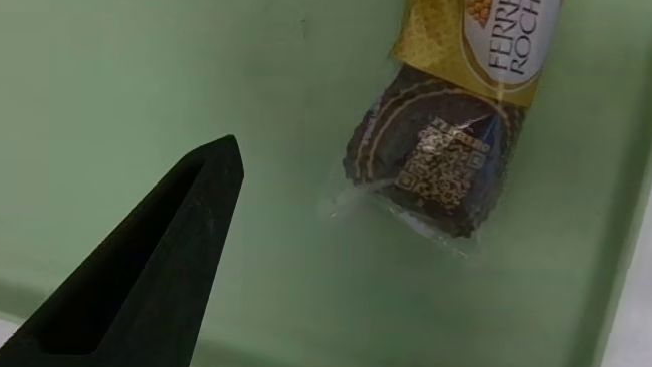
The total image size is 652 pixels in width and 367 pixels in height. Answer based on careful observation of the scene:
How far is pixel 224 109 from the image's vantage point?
0.214 meters

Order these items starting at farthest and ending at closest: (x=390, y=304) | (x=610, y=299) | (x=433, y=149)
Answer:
1. (x=390, y=304)
2. (x=610, y=299)
3. (x=433, y=149)

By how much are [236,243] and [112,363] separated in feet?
0.468

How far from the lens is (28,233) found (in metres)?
0.240

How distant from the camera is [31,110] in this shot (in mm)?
234

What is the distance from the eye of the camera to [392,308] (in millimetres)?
205

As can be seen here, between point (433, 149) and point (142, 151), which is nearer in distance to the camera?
point (433, 149)

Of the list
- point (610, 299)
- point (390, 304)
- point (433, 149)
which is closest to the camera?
point (433, 149)

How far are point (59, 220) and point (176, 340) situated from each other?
0.158 metres

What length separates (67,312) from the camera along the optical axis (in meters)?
0.084

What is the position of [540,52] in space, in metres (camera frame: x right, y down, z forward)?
(0.053, -0.033, 0.156)

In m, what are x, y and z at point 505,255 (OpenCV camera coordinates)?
(0.055, 0.022, 0.193)

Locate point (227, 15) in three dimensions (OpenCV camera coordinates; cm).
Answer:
(-2.9, -5.2, 21.0)

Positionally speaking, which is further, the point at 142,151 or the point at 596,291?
the point at 142,151

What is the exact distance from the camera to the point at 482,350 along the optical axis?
0.198 metres

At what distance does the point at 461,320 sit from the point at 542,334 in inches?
1.00

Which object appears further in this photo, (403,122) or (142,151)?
(142,151)

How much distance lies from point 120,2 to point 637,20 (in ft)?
0.524

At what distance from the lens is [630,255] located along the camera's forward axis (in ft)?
0.599

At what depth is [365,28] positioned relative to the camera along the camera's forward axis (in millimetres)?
197

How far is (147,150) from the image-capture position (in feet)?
0.733

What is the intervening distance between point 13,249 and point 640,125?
8.29 inches

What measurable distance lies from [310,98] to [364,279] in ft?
0.193
